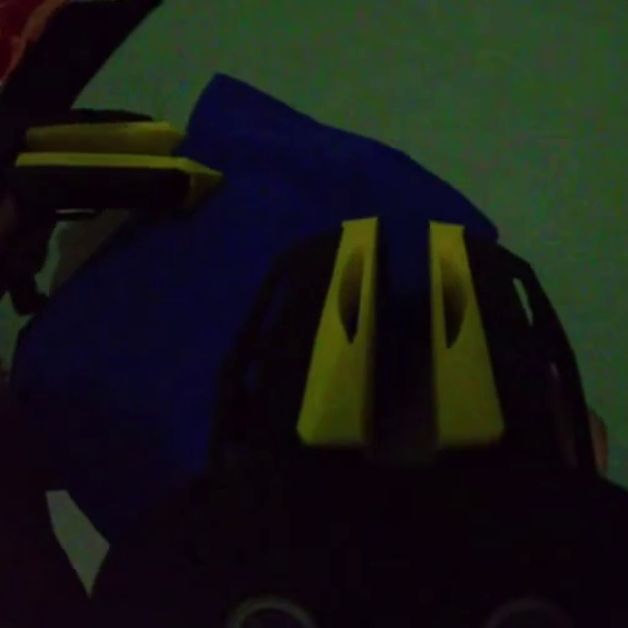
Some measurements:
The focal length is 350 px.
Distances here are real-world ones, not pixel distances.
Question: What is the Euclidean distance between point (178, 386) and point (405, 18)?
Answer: 35.9 centimetres

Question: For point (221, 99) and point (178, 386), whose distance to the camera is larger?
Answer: Point (221, 99)

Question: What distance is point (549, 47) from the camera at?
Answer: 20.2 centimetres

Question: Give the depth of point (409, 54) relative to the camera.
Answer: 23.4 centimetres

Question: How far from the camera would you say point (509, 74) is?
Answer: 20.7 centimetres

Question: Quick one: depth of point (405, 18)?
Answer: 24.5 centimetres

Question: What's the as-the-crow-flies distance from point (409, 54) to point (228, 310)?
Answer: 24.7 centimetres

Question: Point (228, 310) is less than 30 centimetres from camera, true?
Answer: Yes

